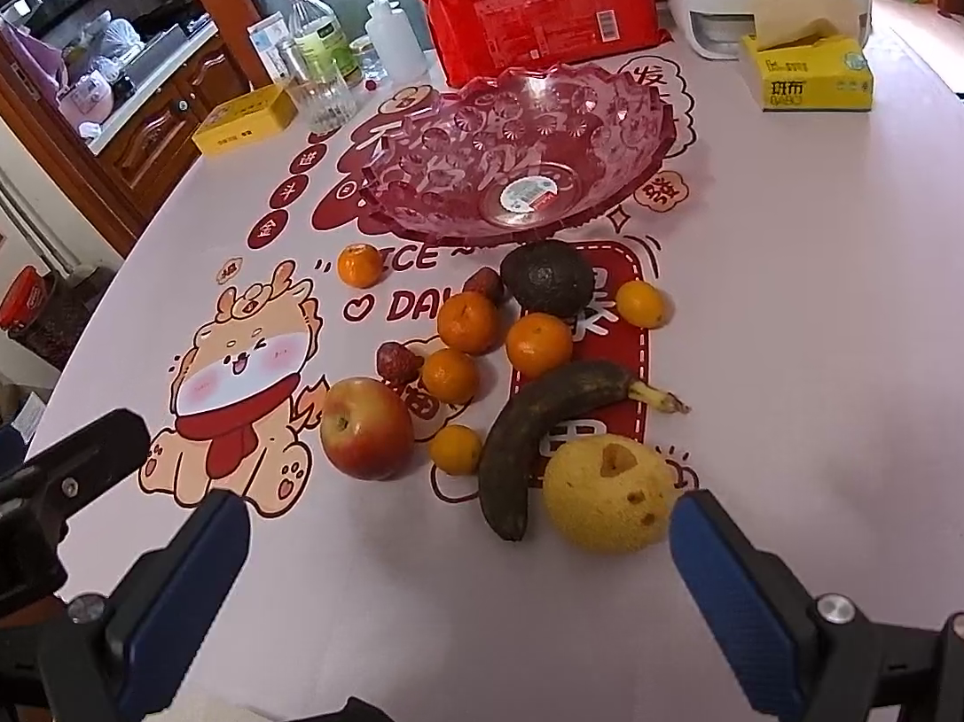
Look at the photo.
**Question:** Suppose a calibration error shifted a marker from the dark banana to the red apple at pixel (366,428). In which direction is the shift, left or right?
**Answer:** Left.

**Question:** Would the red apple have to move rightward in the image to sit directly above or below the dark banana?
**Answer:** Yes.

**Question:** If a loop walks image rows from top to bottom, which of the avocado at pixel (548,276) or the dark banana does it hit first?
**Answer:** The avocado.

